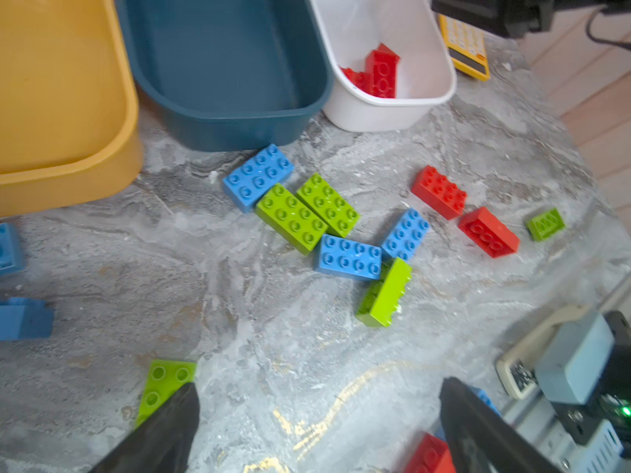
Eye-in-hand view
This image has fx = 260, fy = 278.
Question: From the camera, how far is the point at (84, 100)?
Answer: Around 0.241 m

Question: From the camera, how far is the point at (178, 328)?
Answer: Around 0.216 m

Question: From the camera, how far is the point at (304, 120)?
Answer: Around 0.248 m

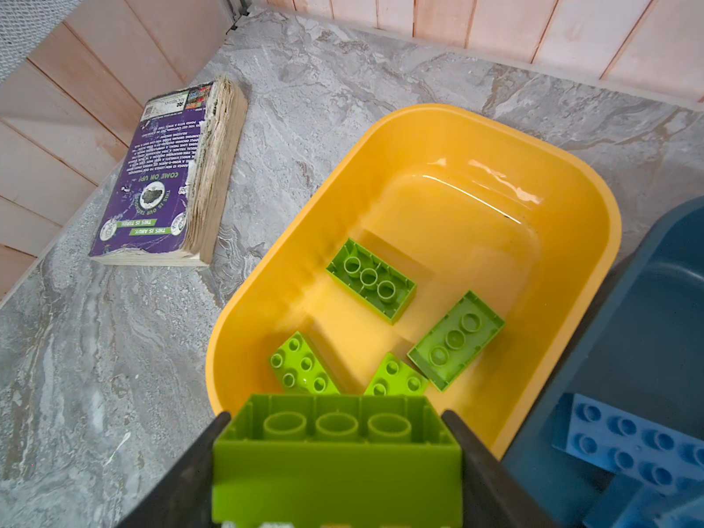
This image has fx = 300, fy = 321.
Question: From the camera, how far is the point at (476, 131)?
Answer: Around 0.207 m

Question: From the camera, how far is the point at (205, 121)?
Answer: Around 0.294 m

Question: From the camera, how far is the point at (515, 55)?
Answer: Around 0.323 m

